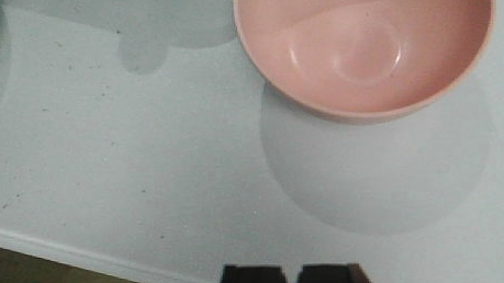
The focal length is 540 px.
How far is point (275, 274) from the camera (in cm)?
10.0
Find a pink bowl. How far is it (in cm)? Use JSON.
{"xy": [365, 6], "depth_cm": 32.7}
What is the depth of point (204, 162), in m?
0.314
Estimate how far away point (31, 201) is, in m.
0.311
